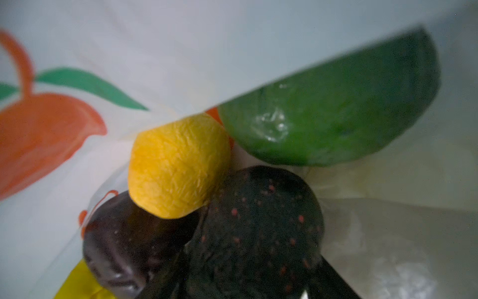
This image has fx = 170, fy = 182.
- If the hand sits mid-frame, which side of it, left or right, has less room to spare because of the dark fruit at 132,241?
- left
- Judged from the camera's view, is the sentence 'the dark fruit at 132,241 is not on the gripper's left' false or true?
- false
